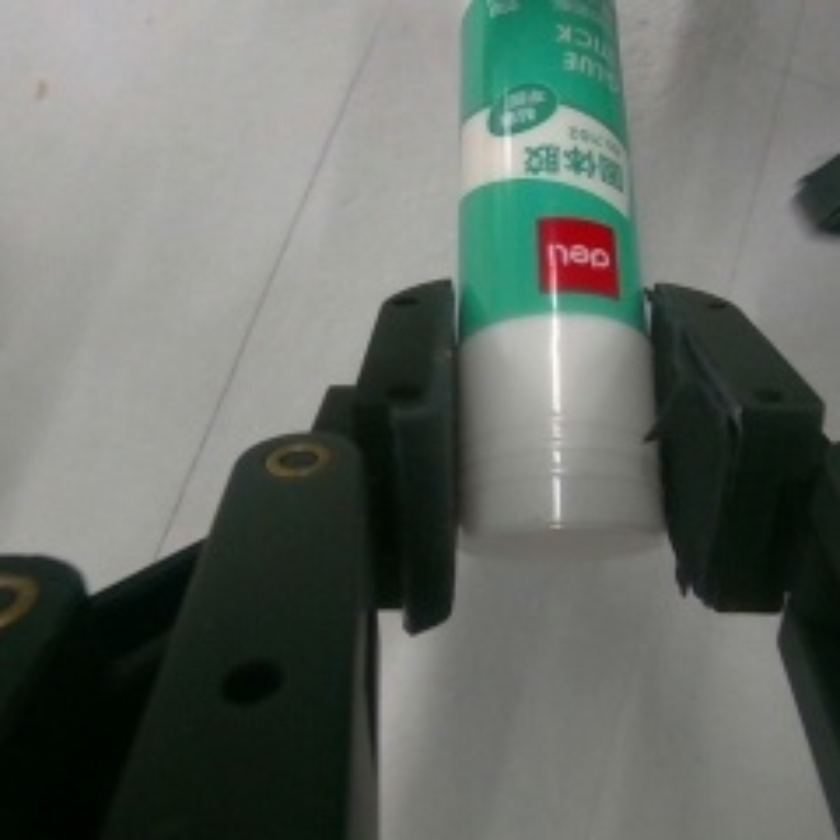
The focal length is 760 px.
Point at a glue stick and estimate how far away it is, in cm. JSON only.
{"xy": [558, 470], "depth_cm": 8.3}
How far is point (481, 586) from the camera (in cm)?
14.5
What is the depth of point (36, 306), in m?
0.149
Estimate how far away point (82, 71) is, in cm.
16.1
